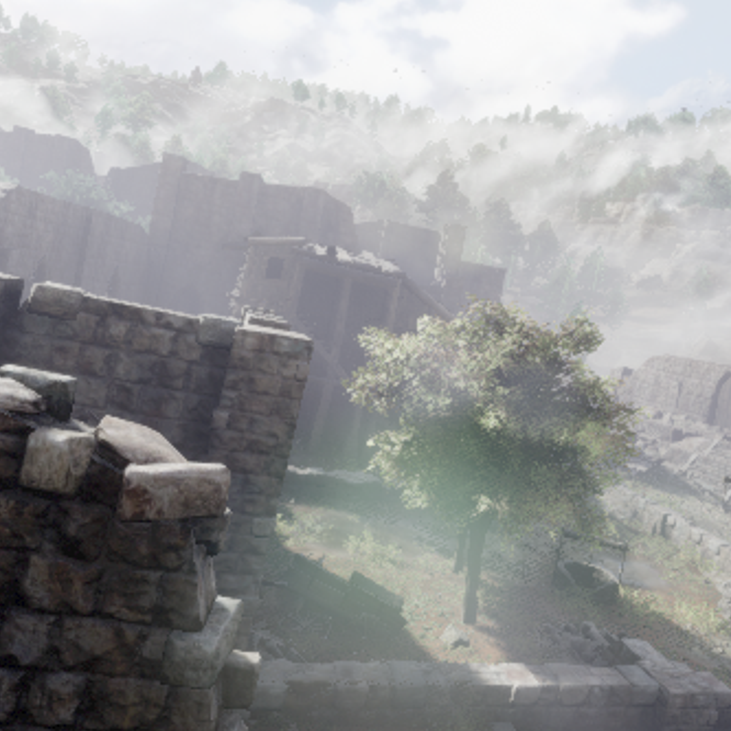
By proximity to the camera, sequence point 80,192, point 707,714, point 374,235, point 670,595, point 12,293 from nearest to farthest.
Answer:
point 12,293, point 707,714, point 670,595, point 374,235, point 80,192

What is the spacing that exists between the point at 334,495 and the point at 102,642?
22.1m

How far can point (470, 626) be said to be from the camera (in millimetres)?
18822

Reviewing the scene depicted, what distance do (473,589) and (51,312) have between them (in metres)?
12.6

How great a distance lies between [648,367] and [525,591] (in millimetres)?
35469

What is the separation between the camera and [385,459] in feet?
58.5

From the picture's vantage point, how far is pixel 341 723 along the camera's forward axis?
44.1 ft

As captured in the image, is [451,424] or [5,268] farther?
[5,268]

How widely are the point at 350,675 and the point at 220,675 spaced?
804 centimetres

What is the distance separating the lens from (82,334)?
11.7 meters

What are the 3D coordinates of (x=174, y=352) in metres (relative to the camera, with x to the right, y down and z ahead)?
(-3.04, -0.28, 12.03)

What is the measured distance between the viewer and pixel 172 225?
46.5 metres

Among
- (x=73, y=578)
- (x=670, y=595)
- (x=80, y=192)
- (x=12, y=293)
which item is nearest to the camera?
(x=73, y=578)

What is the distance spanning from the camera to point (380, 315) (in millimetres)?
34888

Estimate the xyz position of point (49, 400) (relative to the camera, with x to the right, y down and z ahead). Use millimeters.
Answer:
(-2398, 236, 5853)

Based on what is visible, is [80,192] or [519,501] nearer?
[519,501]

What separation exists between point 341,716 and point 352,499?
14059 millimetres

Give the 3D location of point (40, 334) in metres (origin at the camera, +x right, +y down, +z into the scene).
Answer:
(-4.94, -0.55, 11.63)

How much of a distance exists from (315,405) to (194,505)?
95.1 ft

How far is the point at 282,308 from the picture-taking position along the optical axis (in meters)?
31.7

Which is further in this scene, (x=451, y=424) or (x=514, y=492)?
(x=451, y=424)

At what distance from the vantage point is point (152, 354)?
12.0 metres

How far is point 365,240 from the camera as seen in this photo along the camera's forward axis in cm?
5575
